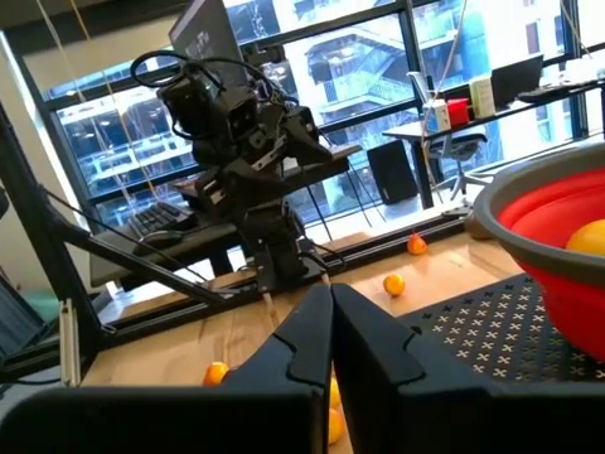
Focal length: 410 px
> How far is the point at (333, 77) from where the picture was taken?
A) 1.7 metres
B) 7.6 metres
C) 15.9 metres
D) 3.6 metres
D
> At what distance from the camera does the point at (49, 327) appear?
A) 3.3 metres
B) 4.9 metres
A
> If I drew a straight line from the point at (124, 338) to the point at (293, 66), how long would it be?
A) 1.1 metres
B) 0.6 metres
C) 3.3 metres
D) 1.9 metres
C
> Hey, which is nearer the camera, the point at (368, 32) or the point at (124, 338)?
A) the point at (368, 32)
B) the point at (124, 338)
B
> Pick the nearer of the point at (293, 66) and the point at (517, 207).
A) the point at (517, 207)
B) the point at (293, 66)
A
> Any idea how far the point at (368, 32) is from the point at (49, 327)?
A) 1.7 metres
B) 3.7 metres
B
